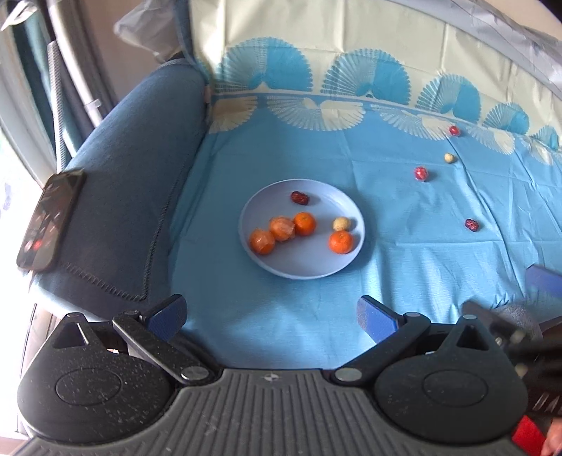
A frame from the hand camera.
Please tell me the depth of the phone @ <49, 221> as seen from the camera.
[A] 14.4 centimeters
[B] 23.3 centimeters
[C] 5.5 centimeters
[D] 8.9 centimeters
B
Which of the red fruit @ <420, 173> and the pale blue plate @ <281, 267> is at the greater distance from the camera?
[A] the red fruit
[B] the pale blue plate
A
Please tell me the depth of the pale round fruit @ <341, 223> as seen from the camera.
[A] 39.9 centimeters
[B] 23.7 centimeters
A
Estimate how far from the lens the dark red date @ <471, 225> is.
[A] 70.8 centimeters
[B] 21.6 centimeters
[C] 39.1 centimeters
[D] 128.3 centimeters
C
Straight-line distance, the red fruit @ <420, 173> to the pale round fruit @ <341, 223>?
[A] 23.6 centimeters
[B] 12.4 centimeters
A
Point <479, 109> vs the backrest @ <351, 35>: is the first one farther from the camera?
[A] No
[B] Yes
B
